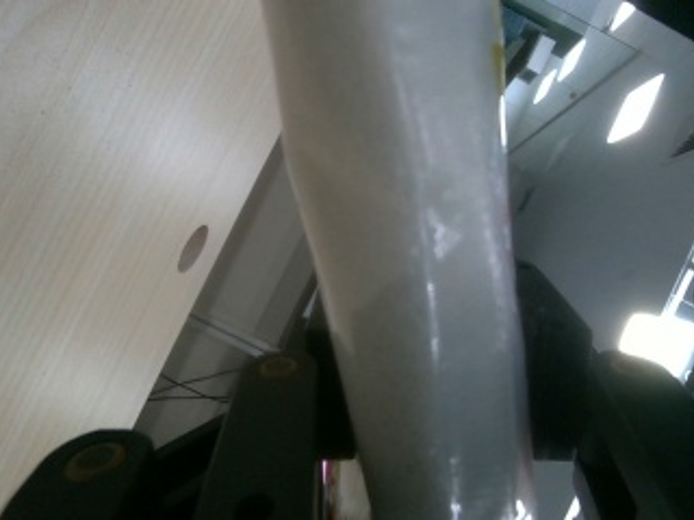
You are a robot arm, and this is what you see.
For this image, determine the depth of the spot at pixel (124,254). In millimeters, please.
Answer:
330 millimetres
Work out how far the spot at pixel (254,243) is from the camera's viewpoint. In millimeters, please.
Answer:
1669 millimetres
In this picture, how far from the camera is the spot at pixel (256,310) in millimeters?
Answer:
1717 millimetres
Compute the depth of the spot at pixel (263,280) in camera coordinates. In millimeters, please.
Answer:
1699 millimetres
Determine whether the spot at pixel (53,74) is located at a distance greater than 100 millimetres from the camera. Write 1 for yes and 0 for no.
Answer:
1
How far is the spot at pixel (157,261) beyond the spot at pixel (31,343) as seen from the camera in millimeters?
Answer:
110 millimetres
